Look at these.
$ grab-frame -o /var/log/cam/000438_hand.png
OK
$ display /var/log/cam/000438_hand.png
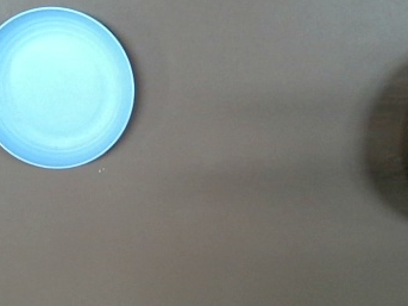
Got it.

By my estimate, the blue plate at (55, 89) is 56.7 cm from the camera.
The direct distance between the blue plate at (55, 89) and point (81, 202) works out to 15.6 cm.
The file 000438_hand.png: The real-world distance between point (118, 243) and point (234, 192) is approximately 17.4 cm.
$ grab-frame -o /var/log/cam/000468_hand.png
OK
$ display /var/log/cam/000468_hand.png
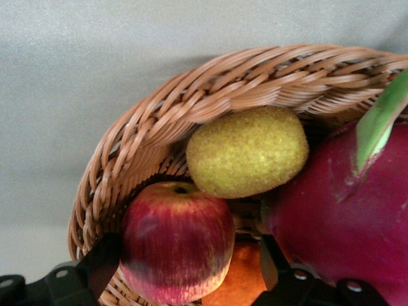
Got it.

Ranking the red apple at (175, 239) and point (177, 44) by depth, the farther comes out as point (177, 44).
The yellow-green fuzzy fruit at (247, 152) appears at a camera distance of 11.4 cm.
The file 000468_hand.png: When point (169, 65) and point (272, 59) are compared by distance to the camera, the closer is point (272, 59).
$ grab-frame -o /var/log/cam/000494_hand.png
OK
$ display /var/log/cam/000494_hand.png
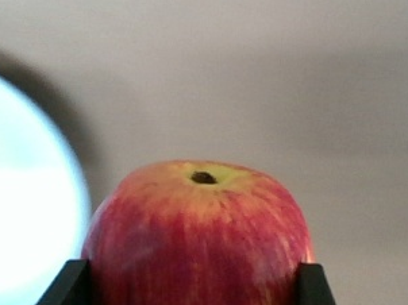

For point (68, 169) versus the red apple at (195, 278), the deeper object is point (68, 169).
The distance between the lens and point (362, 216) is 35.8 cm.
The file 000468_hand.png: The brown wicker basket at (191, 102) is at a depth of 10.7 cm.
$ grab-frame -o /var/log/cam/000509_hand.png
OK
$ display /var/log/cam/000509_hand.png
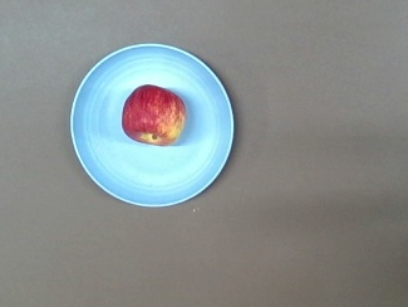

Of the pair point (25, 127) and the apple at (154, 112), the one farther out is point (25, 127).
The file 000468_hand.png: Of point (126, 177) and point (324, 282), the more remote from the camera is point (126, 177).
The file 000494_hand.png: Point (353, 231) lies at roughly 36.3 cm from the camera.
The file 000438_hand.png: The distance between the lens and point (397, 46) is 61.7 cm.
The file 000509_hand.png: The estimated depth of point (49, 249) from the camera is 65.5 cm.
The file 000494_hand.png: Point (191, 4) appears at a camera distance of 29.4 cm.
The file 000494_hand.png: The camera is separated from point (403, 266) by 37.6 cm.
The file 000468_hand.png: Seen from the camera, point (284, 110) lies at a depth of 12.3 cm.
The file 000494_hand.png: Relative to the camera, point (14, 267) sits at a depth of 36.6 cm.
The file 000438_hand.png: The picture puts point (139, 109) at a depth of 59.3 cm.
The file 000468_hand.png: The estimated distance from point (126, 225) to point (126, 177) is 2.6 cm.
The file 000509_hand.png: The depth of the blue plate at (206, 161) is 61.1 cm.
